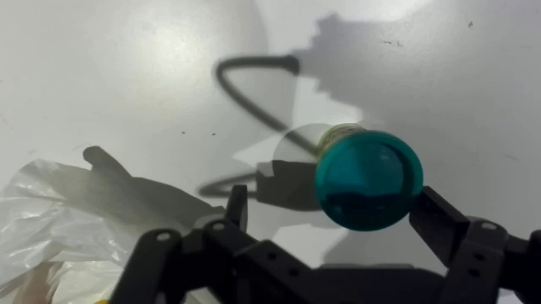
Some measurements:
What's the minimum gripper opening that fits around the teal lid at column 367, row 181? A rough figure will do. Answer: 5 cm
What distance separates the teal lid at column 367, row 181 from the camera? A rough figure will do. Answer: 15 cm
